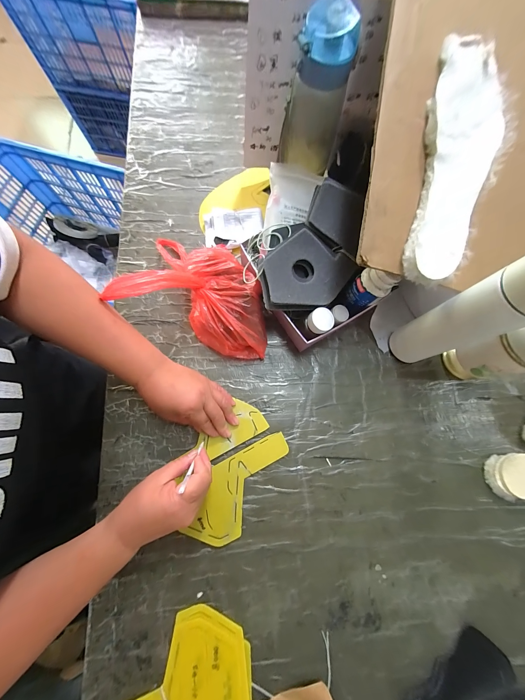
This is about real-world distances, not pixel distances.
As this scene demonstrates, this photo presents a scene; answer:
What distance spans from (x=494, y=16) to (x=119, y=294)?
1.880 feet

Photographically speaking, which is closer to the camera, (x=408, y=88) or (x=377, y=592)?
(x=408, y=88)

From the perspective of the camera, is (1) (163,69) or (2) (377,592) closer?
(2) (377,592)

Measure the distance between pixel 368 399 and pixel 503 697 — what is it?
395 mm

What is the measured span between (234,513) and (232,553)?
52 mm

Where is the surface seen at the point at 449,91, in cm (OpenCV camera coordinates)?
(20.7, -28.5, 28.0)

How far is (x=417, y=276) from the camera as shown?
0.29 meters

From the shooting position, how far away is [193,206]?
0.48 m

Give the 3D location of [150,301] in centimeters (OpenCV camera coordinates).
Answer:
(-19.8, -8.3, 43.0)

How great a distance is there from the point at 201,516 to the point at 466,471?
0.41 metres

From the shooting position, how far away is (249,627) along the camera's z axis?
0.31 meters

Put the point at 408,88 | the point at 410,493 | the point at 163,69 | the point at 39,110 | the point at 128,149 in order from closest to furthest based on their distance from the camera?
the point at 408,88
the point at 410,493
the point at 128,149
the point at 163,69
the point at 39,110

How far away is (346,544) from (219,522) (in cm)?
19.0

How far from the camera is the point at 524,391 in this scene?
41.0 cm

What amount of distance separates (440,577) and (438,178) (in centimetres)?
52.6

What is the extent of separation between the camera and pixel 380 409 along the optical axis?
0.40 metres

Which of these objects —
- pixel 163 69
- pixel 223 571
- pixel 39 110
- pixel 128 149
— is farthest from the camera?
pixel 39 110

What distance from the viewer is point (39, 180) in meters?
0.82

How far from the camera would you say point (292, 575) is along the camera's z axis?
1.079 feet

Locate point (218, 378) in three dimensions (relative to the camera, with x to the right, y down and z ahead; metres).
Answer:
(-0.074, 0.049, 0.404)

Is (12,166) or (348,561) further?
(12,166)

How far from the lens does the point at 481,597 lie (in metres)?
0.33

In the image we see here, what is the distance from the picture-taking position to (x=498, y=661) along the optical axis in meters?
0.30
